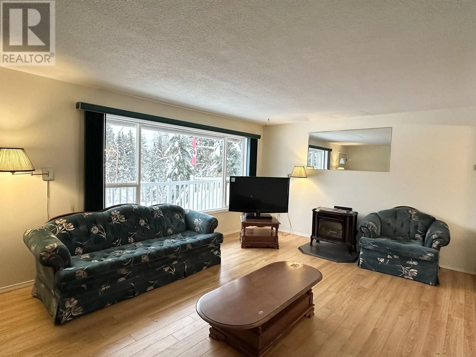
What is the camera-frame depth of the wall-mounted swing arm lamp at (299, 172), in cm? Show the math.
Opposite edges: (290, 175), (307, 175)
Real size across the line of sight ≈ 34.0 cm
Apparent size = 307 − 290 = 17 px
Focal length ≈ 250 px
Depth = focal length × real size ÷ apparent size = 250 × 34.0 ÷ 17 = 500.0 cm
